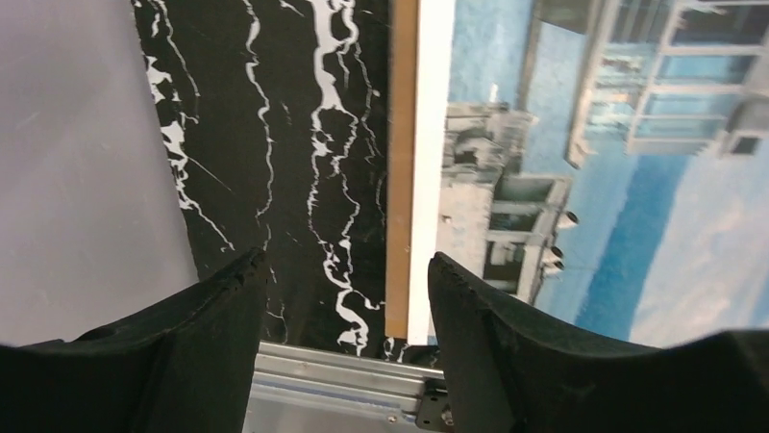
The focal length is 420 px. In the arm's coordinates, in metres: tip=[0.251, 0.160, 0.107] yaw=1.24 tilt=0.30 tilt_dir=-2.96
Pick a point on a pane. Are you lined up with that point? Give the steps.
Pane: pixel (702, 103)
Going straight down, the gripper lands at: (374, 142)
Error right in the image ≈ 0.145 m
Error up in the image ≈ 0.034 m
Image right, in the arm's axes = (cos(yaw), sin(yaw)) = (cos(1.24), sin(1.24)) = (0.325, 0.946)
Image up, in the arm's axes = (-sin(yaw), cos(yaw)) = (-0.946, 0.325)
Move = error right · image right + error up · image up = 0.145 · (0.325, 0.946) + 0.034 · (-0.946, 0.325) = (0.015, 0.148) m
New position = tip + move = (0.251, 0.160) + (0.015, 0.148) = (0.266, 0.308) m
Distance to move = √(0.015² + 0.148²) = 0.149 m
Lined up (within 0.02 m)? 0.149 ≥ 0.02, so no
